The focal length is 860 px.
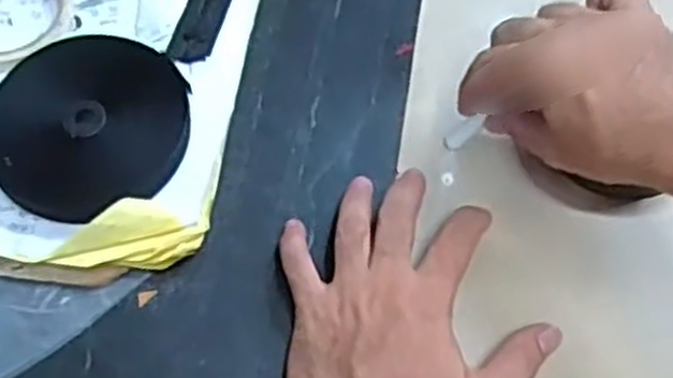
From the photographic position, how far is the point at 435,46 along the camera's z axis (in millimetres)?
608

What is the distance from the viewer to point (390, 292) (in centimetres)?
47.9

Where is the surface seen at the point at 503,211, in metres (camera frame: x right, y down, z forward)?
(0.103, 0.013, 0.544)

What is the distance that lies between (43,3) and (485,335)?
389 millimetres

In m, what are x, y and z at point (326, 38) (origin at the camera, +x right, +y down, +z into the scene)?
(-0.007, -0.109, 0.616)

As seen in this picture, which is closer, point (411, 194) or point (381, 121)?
point (411, 194)

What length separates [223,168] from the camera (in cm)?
55.5

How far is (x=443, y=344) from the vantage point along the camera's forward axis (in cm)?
46.3

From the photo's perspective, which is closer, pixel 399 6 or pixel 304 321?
pixel 304 321

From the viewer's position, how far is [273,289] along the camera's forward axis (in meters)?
0.52

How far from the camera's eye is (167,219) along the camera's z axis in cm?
51.9

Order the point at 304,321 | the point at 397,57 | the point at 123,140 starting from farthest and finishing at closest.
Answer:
the point at 397,57 > the point at 123,140 > the point at 304,321

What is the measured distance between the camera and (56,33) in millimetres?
592

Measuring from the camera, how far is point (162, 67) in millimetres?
571

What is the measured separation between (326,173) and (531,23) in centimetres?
15.8

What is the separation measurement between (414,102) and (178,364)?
23.3 centimetres

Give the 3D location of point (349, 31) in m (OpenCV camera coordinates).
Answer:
(0.009, -0.114, 0.621)

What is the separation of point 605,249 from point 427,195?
4.28 inches

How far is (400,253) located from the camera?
0.49 meters

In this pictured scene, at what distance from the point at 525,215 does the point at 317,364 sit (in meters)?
0.17

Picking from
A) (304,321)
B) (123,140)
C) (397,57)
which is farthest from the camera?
(397,57)

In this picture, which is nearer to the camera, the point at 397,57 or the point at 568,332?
the point at 568,332

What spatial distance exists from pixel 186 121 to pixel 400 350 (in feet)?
0.70
